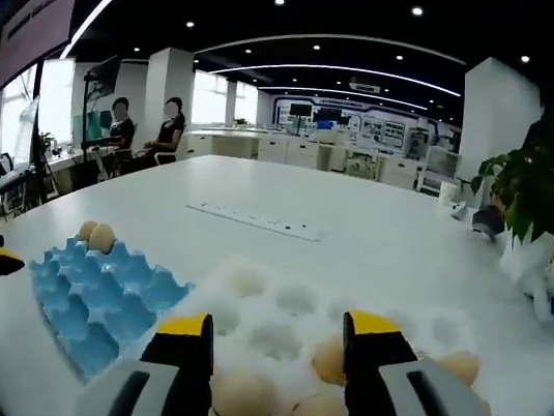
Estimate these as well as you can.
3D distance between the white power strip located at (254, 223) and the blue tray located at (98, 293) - 11.7 in
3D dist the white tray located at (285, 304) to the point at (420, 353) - 5.3 in
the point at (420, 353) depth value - 4.9 in
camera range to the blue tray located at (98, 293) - 6.3 in
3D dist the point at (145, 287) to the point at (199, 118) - 239.9 in
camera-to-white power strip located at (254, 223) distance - 16.3 in
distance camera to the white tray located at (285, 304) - 7.4 in
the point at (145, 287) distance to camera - 7.5 in
